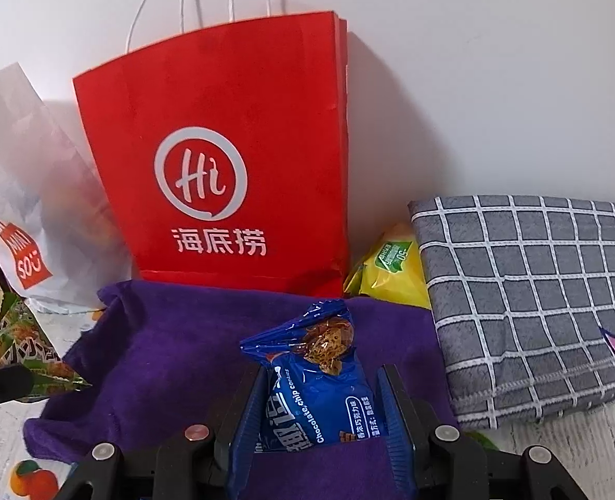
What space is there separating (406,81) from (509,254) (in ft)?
0.664

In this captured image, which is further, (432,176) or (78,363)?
(432,176)

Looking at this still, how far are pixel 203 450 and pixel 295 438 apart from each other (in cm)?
3.8

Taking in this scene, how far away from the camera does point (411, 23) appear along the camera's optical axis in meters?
0.242

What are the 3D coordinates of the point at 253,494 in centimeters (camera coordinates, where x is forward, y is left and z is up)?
(17.5, 4.1, -17.0)

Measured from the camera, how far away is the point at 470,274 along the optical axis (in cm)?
26.8

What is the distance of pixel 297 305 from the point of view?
0.960ft

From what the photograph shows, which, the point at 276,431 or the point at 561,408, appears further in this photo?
the point at 561,408

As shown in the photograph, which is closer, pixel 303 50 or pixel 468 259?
pixel 303 50

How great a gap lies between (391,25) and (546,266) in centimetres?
28.9

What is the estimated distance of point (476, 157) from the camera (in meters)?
0.311

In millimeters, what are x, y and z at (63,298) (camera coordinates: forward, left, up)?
(318, 312, -50)

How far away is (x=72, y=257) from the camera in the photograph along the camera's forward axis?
0.288 meters

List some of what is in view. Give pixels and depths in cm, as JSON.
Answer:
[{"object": "red paper bag", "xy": [222, 155], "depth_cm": 23.2}, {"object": "grey checked cloth", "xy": [538, 295], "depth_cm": 25.3}, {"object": "purple towel", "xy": [170, 363], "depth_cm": 27.6}, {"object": "blue cookie packet", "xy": [315, 383], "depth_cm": 9.8}]

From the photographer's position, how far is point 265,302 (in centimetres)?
30.0

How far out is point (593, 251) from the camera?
0.264m

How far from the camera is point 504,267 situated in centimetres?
27.3

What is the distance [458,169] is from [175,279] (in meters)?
0.332
